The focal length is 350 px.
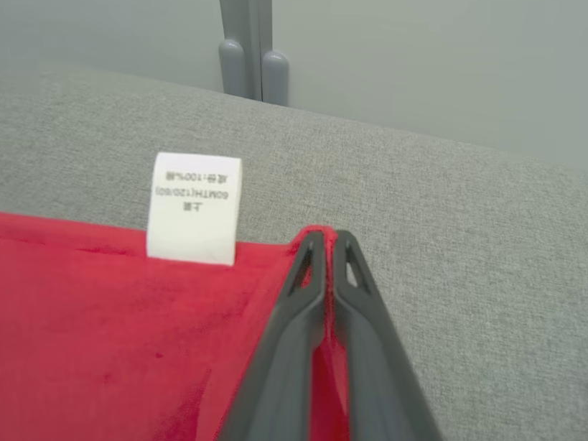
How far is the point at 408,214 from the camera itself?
212 mm

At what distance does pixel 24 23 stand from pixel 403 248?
72.1 cm

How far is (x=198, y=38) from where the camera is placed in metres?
0.53

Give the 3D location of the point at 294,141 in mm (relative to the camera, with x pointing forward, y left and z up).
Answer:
(249, -1, 56)

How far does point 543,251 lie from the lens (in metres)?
0.20

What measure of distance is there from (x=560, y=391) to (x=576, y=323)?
4.1 centimetres

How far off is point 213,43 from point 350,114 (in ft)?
0.77

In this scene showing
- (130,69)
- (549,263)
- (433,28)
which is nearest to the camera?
(549,263)

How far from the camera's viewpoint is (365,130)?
0.27 metres

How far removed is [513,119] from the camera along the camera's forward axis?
494 mm

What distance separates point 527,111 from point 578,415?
1.499 ft

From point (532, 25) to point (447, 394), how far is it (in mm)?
446

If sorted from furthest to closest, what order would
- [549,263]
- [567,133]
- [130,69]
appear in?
[130,69], [567,133], [549,263]

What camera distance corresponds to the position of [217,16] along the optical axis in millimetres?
499

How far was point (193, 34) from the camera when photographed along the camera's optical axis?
53.0cm

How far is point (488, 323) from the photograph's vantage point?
0.574 ft

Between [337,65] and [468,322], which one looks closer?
[468,322]

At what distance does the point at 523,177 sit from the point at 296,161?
0.17 meters

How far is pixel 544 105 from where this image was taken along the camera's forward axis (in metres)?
0.47

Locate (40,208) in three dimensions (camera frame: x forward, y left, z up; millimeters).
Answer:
(195, 135, 6)

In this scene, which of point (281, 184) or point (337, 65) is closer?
point (281, 184)

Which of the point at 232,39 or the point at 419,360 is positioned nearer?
the point at 419,360

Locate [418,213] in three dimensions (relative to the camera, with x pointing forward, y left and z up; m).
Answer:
(0.213, -0.077, 0.004)
